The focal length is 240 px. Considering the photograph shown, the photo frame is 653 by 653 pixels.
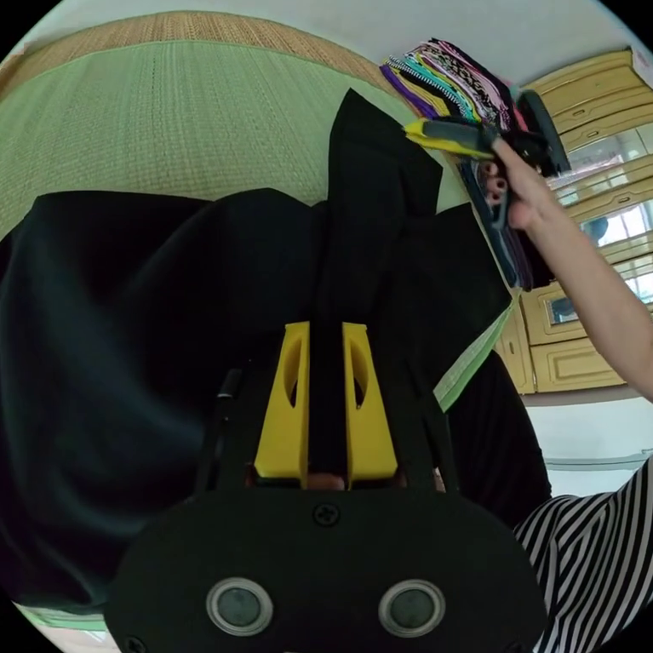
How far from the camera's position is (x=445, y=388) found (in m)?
0.316

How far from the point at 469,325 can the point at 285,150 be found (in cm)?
40.7

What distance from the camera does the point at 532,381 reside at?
1.366 m

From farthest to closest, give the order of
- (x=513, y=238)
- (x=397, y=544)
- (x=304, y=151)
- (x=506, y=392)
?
1. (x=513, y=238)
2. (x=506, y=392)
3. (x=304, y=151)
4. (x=397, y=544)

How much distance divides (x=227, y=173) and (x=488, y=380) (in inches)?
22.17

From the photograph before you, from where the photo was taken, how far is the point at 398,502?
0.154 ft

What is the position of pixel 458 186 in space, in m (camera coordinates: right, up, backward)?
(0.399, 0.431, -0.591)

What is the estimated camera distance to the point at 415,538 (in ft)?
0.129

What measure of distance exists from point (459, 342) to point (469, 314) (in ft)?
0.249

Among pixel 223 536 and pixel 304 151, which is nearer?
pixel 223 536

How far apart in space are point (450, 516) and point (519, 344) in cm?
190.1

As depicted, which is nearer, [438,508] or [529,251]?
[438,508]

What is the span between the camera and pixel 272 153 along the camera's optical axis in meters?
0.248

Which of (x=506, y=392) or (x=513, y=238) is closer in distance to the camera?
(x=506, y=392)

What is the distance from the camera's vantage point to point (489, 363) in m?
0.439

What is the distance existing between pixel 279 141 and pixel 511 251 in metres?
0.733

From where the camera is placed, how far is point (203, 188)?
0.198 metres

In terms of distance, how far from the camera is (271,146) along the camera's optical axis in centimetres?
25.0

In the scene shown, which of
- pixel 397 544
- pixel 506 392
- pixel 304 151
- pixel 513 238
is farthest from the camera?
pixel 513 238

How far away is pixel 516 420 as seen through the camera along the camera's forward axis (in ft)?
1.238

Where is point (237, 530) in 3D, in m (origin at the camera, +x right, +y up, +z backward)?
(-0.021, -0.047, -0.041)

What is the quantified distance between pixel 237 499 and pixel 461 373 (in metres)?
0.388

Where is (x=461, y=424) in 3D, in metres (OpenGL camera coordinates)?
(0.280, -0.201, -0.423)
